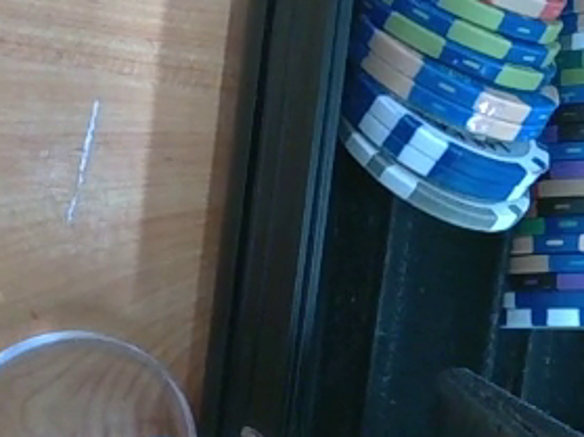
**Question:** what depth is point 9,387 at
Use inches.
**Answer:** 6.0 inches

**Question:** Find the distance between point 86,95 and the camera. Use inches.
**Answer:** 6.2 inches

**Question:** Out of point 59,385 and point 486,335, which is closer in?
**Answer:** point 59,385

**Question:** Quick one: depth of point 95,423, in inches?
**Answer:** 6.3 inches

**Question:** What's the depth of point 358,226 in this frame, in inches?
**Answer:** 7.2 inches

